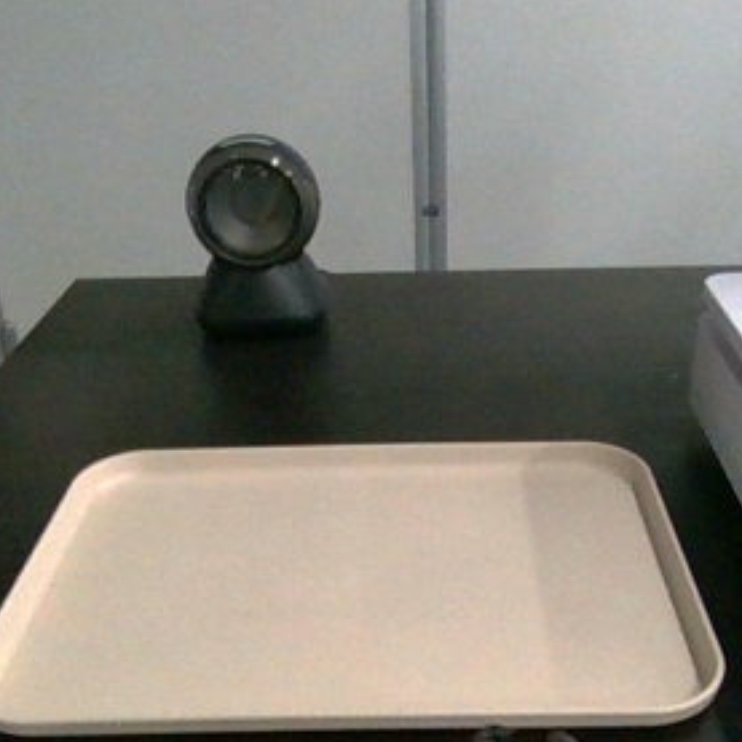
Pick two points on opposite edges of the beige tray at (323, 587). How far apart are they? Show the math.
Real size ≈ 30.5 cm
Edge pixels: (13, 593), (693, 582)
Size in the image = √((693 - 13)² + (593 - 582)²) = 680 px
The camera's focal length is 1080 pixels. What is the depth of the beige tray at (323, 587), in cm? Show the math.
Depth = focal length × real size / size in the image = 1080 × 30.5 / 680 = 48.4 cm
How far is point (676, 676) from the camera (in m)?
0.435
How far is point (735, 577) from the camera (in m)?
0.496
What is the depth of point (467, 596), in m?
0.493
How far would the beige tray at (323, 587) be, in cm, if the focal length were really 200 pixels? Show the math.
Depth = focal length × real size / size in the image = 200 × 30.5 / 680 = 9.0 cm
